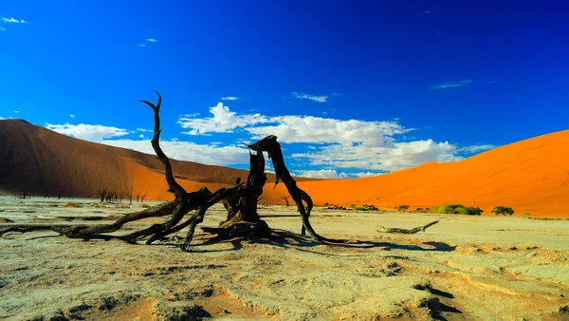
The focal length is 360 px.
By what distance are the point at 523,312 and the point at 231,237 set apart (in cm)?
539

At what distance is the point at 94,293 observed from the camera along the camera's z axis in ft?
11.1

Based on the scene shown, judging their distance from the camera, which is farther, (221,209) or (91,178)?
(91,178)

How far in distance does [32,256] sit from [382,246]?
20.1ft

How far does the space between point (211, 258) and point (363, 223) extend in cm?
1070

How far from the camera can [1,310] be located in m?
2.92

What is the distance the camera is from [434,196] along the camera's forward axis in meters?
38.4

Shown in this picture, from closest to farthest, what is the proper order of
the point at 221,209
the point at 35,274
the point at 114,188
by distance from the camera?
the point at 35,274 < the point at 221,209 < the point at 114,188

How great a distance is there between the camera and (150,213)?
278 inches

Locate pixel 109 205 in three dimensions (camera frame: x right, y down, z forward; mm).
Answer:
(-13176, 3392, 27328)

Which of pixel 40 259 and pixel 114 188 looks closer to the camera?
pixel 40 259

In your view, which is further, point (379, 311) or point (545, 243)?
point (545, 243)

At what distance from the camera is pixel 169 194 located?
191 ft

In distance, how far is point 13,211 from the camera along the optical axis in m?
16.4

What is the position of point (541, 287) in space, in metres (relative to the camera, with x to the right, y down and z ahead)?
(3.05, 1.50, 4.30)

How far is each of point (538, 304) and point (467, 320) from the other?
3.52 feet

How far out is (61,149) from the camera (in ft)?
232

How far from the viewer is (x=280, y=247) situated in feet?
22.6

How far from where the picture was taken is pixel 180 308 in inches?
120

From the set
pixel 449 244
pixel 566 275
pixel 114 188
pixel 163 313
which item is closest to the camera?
pixel 163 313

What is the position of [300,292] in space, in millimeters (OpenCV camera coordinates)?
(166, 1393, 3848)

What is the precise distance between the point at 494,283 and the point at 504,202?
93.7 feet

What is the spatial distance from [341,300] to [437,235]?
7780 mm
